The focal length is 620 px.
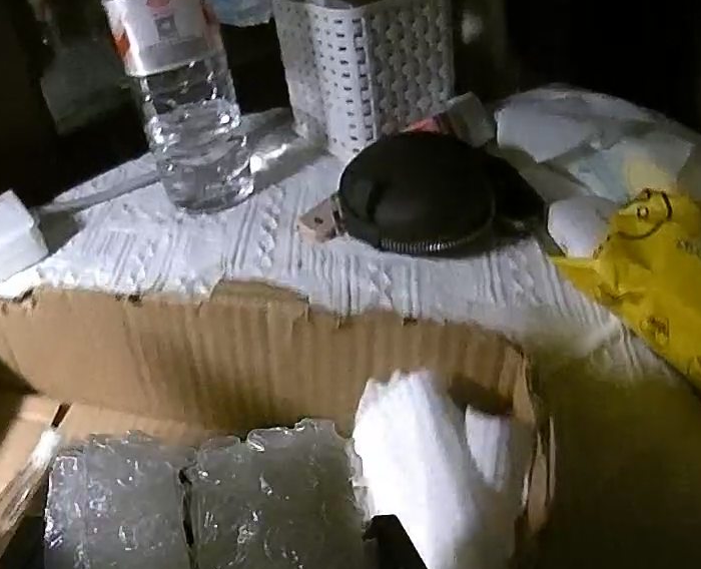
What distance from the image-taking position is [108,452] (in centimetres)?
10.8

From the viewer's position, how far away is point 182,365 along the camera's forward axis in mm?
235

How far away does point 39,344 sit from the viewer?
24.7 centimetres

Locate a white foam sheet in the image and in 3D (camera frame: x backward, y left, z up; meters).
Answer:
[429, 471], at (-0.173, -0.024, -0.053)

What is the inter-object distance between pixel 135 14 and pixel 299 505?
0.949 ft

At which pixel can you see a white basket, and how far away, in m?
[369,50], 0.369 m

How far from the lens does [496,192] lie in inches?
14.03

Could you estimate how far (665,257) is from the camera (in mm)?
253

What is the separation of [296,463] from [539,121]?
34.8cm

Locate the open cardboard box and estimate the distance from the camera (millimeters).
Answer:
[218,331], 221 millimeters

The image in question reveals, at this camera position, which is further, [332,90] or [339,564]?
[332,90]

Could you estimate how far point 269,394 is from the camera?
0.23 meters

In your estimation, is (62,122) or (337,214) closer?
(337,214)

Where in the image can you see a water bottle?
(173, 40)

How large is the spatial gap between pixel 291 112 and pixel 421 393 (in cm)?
35.3

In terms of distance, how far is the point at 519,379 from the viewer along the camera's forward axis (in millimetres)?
192

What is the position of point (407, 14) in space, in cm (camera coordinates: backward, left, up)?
(-37.3, -4.3, 17.3)

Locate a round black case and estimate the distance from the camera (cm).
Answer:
(419, 200), 31.9 cm

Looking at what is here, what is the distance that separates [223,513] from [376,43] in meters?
0.33

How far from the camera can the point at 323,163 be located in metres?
0.43

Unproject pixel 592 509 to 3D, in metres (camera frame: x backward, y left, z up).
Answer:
(-0.221, -0.100, -0.084)

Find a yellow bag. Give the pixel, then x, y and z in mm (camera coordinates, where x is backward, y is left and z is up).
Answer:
(699, 311), at (-235, -151, -6)

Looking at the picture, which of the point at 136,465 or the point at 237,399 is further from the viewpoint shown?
the point at 237,399
